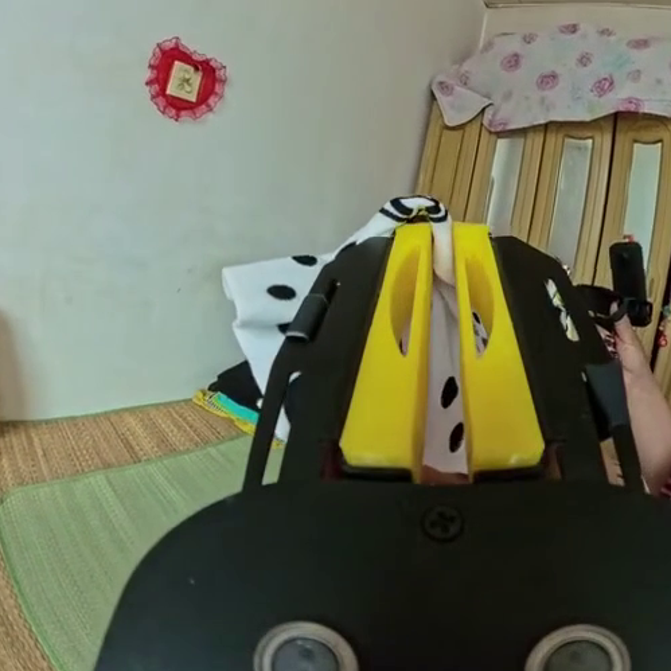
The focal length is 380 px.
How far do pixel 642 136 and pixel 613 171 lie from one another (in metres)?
0.243

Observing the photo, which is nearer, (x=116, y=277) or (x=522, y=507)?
(x=522, y=507)

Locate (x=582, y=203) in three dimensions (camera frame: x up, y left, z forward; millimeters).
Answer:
(633, -1244, 1541)

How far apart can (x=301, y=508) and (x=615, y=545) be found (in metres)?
0.049

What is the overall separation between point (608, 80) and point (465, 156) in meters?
0.921

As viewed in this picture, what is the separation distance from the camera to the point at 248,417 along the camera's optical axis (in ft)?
4.273

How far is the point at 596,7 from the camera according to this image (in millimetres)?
1512

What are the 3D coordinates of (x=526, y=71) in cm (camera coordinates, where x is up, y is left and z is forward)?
(142.8, -99.5, 152.4)

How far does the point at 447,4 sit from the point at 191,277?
2292mm

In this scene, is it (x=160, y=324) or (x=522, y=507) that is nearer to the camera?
(x=522, y=507)

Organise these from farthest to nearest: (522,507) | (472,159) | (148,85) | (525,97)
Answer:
(472,159) → (525,97) → (148,85) → (522,507)

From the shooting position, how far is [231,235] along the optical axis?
4.731 feet

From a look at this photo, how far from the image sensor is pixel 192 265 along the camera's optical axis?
1.367 meters

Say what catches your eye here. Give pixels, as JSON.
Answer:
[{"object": "white black dot short sleeve", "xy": [448, 387]}]

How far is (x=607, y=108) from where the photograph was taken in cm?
123.3

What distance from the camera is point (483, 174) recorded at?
1.848 metres

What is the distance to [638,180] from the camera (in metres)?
1.289

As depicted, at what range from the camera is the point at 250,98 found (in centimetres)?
125.5
